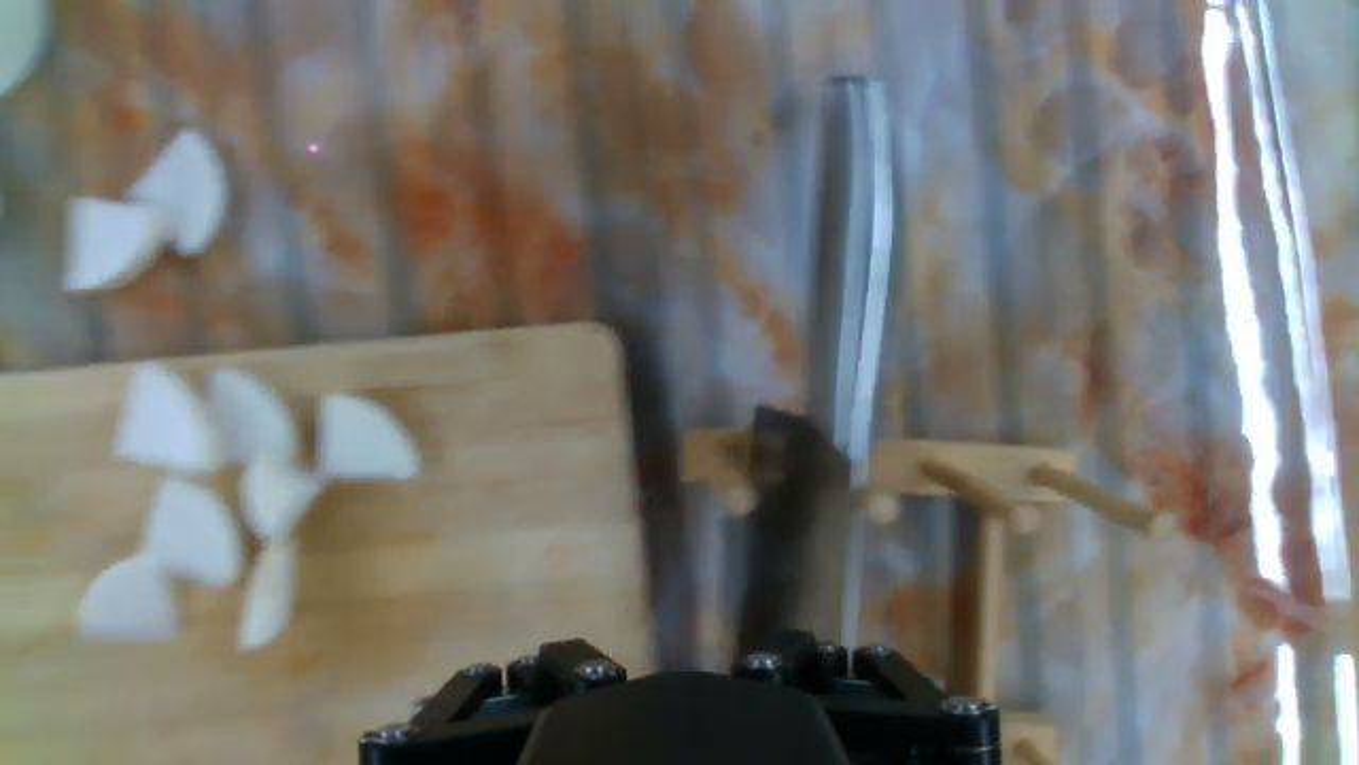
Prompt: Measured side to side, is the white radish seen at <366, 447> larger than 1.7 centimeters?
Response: Yes

